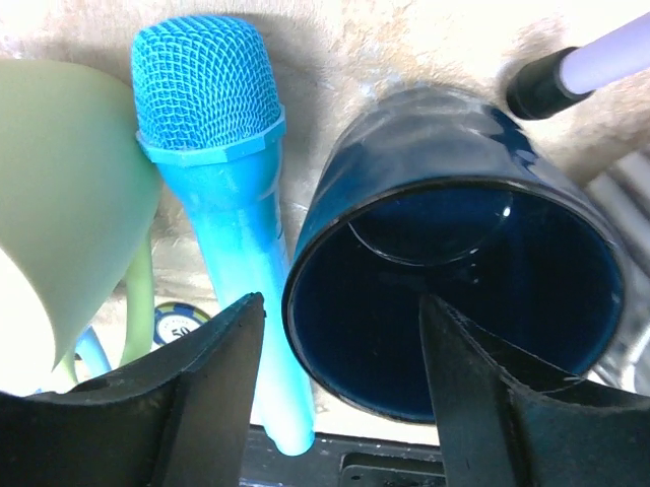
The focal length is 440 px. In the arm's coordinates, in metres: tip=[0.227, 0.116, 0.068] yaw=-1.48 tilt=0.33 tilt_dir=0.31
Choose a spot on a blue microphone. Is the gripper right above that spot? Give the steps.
Blue microphone: at (210, 152)
Spot straight below the gripper: (338, 327)
Error right in the picture ≈ -0.039 m
Error up in the picture ≈ 0.056 m
Picture right, in the arm's axes = (cos(yaw), sin(yaw)) = (cos(-1.48), sin(-1.48)) = (0.091, -0.996)
Picture up, in the arm's axes = (-sin(yaw), cos(yaw)) = (0.996, 0.091)
Move = error right × picture right + error up × picture up = -0.039 × (0.091, -0.996) + 0.056 × (0.996, 0.091) = (0.052, 0.044) m
Target = tip + move = (0.227, 0.116) + (0.052, 0.044) = (0.279, 0.160) m
Length of the move = √(0.052² + 0.044²) = 0.068 m
Lined up (within 0.02 m)? 0.068 ≥ 0.02, so no
